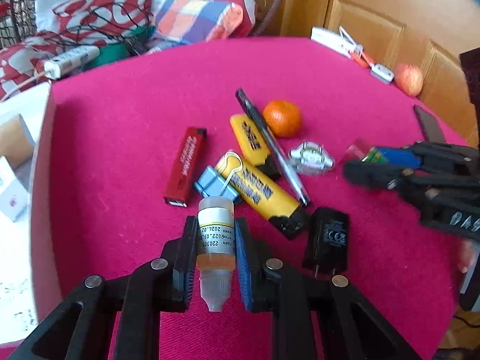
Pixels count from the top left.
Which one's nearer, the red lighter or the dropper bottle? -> Looks like the dropper bottle.
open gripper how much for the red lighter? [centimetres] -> Roughly 2.0 cm.
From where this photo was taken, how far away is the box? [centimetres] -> 14.4 cm or so.
